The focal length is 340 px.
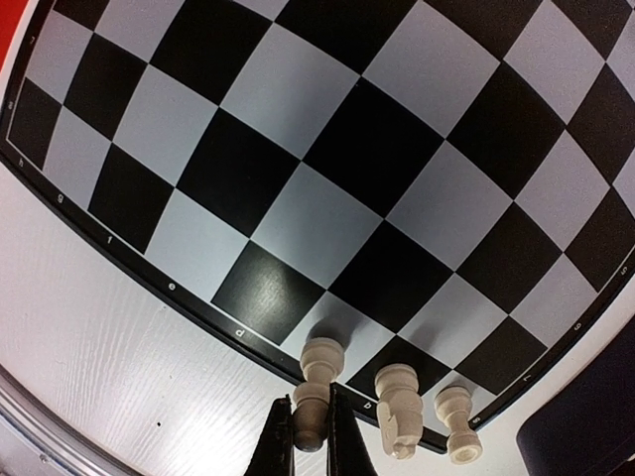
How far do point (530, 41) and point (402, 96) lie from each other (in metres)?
0.05

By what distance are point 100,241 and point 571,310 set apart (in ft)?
0.64

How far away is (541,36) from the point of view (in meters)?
0.08

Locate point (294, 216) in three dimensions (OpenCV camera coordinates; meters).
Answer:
(-0.005, -0.007, 0.109)

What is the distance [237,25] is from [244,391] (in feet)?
0.52

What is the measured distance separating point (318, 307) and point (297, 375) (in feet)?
0.11

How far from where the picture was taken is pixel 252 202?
0.11 metres

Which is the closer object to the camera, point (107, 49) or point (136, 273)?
point (107, 49)

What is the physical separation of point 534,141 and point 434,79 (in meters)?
0.04

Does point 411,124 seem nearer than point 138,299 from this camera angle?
Yes

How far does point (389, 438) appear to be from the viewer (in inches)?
3.82

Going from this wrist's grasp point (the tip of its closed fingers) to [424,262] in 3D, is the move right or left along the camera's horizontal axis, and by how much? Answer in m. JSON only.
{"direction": "right", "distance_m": 0.038}

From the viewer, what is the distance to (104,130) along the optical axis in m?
0.11

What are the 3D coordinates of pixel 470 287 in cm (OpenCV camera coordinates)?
(5.6, 1.7, 11.0)

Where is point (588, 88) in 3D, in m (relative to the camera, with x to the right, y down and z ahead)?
(0.095, -0.051, 0.081)

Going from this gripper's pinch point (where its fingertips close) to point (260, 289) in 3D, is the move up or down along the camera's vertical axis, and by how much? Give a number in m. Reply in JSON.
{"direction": "up", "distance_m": 0.034}

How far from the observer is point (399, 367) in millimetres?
122

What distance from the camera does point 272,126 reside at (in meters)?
0.10

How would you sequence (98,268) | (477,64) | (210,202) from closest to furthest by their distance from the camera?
(477,64)
(210,202)
(98,268)

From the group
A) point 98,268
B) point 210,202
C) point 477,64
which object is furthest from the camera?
point 98,268

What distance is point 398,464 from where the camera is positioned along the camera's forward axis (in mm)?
170

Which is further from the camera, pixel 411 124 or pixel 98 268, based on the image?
pixel 98 268

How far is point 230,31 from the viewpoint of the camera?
0.09 meters

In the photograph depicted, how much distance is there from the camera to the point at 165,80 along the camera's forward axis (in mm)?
98

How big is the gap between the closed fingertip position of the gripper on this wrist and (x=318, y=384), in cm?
1.0

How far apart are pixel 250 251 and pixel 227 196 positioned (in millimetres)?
20

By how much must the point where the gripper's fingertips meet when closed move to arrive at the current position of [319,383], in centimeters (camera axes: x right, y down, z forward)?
(0.4, -0.6, 0.9)
